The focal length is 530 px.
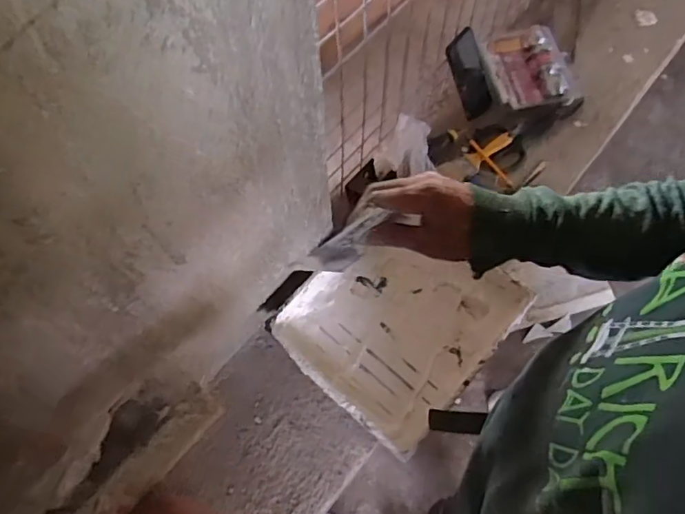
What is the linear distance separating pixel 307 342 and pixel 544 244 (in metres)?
0.44

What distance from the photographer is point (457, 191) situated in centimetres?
47.3

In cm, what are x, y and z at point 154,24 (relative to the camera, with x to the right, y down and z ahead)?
(-13.8, -17.2, 39.4)

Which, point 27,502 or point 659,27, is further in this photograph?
point 659,27

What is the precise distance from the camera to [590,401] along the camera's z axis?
35.5cm

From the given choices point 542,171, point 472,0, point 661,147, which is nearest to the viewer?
point 542,171

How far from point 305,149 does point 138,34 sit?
0.994 ft

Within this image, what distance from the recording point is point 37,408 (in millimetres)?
547

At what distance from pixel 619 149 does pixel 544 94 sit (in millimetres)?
976

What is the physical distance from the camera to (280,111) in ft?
1.90

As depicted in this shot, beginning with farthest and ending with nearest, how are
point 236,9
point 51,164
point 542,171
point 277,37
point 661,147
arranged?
point 661,147 → point 542,171 → point 277,37 → point 236,9 → point 51,164

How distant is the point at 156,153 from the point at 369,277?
1.659 feet

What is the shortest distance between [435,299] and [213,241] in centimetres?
42.4

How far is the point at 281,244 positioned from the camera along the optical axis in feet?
2.55

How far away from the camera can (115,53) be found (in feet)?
1.26

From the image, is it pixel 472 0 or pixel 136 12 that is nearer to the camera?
pixel 136 12

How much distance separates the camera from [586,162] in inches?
40.61

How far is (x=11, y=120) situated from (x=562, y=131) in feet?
3.20

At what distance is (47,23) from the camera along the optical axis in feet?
1.09

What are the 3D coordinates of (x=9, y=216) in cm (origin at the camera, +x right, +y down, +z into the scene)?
(-24.7, -3.0, 39.7)

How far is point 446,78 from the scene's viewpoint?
1.10 m

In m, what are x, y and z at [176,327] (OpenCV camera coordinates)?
(-0.207, 0.088, 0.666)

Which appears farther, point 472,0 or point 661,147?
point 661,147
